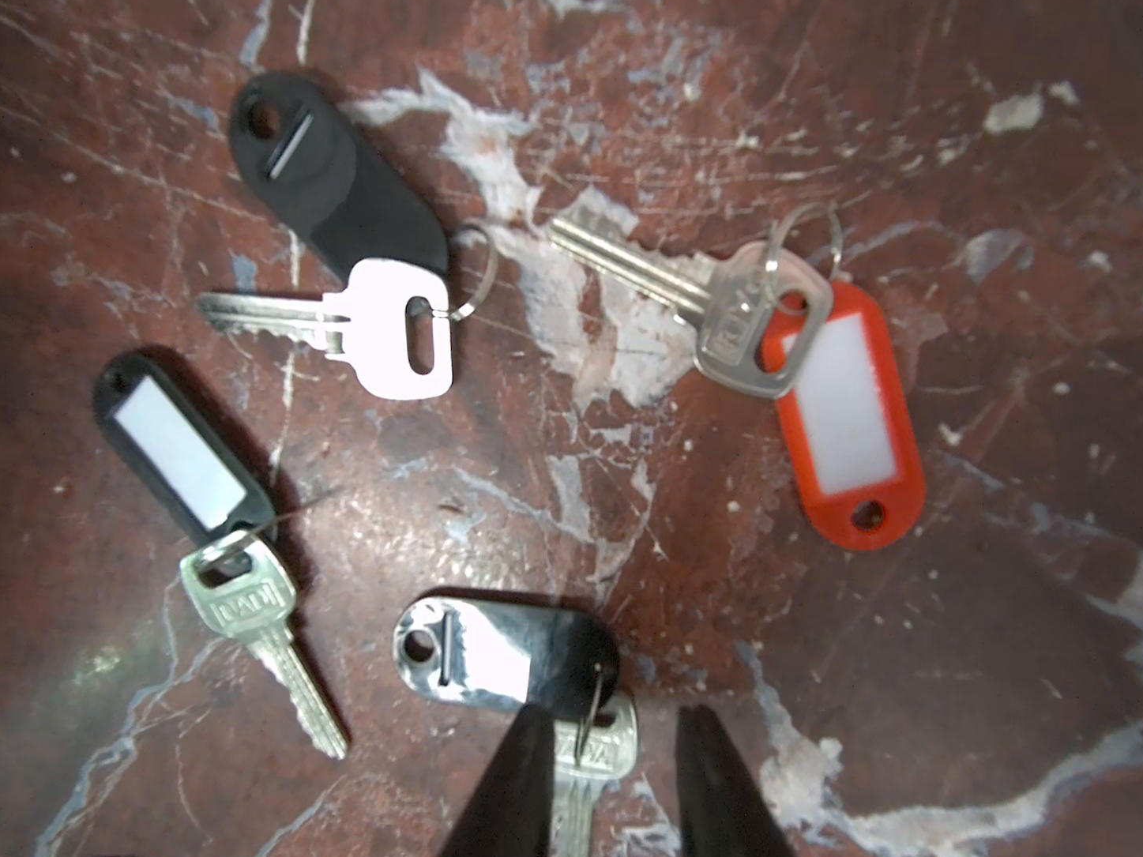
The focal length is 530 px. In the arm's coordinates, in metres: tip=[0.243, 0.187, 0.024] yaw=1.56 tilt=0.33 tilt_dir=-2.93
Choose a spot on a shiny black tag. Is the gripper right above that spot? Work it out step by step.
Shiny black tag: at (503, 660)
Where the gripper would land: (623, 667)
Gap right in the picture ≈ -0.025 m
Gap up in the picture ≈ 0.001 m
Picture right, in the arm's axes = (cos(yaw), sin(yaw)) = (cos(1.56), sin(1.56)) = (0.011, 1.000)
Picture up, in the arm's axes = (-sin(yaw), cos(yaw)) = (-1.000, 0.011)
Move = gap right × picture right + gap up × picture up = -0.025 × (0.011, 1.000) + 0.001 × (-1.000, 0.011) = (-0.001, -0.025) m
New position = tip + move = (0.243, 0.187) + (-0.001, -0.025) = (0.242, 0.162) m
Distance to move = √((-0.001)² + (-0.025)²) = 0.025 m
Lined up (within 0.02 m)? 0.025 ≥ 0.02, so no
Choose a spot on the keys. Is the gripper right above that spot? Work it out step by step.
Keys: at (397, 331)
Where the gripper would land: (623, 667)
Gap right in the picture ≈ -0.045 m
Gap up in the picture ≈ 0.065 m
Picture right, in the arm's axes = (cos(yaw), sin(yaw)) = (cos(1.56), sin(1.56)) = (0.011, 1.000)
Picture up, in the arm's axes = (-sin(yaw), cos(yaw)) = (-1.000, 0.011)
Move = gap right × picture right + gap up × picture up = -0.045 × (0.011, 1.000) + 0.065 × (-1.000, 0.011) = (-0.065, -0.044) m
New position = tip + move = (0.243, 0.187) + (-0.065, -0.044) = (0.178, 0.143) m
Distance to move = √((-0.065)² + (-0.044)²) = 0.078 m
Lined up (within 0.02 m)? 0.078 ≥ 0.02, so no
